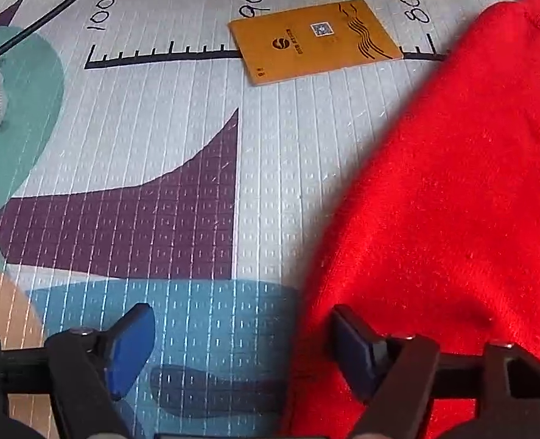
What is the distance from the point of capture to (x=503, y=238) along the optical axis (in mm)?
177

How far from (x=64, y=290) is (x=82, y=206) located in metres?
0.040

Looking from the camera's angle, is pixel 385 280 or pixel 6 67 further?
pixel 6 67

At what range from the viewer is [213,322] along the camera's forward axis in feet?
0.560

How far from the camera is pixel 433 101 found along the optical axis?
0.210m

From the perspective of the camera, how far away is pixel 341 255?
171mm

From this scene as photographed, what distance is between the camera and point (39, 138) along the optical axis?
0.214m

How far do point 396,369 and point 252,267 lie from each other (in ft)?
0.340

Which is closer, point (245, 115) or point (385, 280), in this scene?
point (385, 280)

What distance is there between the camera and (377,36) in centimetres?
24.3

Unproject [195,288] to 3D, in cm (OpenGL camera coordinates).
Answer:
(-2.9, -2.8, -17.7)

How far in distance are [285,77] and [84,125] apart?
108mm

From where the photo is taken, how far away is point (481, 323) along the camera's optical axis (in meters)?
0.158

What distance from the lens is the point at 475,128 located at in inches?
8.04

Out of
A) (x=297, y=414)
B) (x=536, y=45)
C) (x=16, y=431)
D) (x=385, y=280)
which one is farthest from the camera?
(x=536, y=45)

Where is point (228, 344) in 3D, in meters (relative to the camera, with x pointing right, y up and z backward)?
(-0.015, -0.047, -0.167)

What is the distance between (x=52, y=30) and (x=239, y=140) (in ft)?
0.534

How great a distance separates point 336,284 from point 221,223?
5.7 centimetres

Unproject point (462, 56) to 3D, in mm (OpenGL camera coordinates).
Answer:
(108, 89, -225)

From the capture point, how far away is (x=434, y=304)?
0.532 feet

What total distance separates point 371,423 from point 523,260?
0.465ft

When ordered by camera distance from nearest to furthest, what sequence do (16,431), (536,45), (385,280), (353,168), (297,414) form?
1. (16,431)
2. (297,414)
3. (385,280)
4. (353,168)
5. (536,45)
